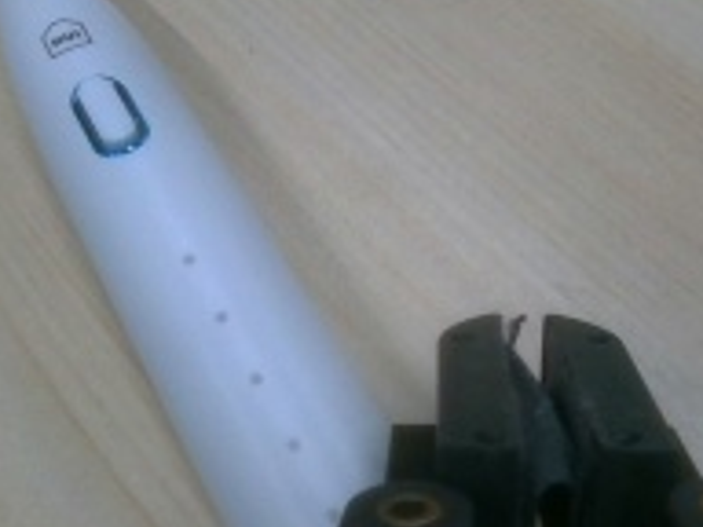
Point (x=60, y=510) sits 12.7 cm from the camera.
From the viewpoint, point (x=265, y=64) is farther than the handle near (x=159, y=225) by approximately 2.7 cm.
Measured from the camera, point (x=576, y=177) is 13.6 cm away.
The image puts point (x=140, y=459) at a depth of 12.8 cm.
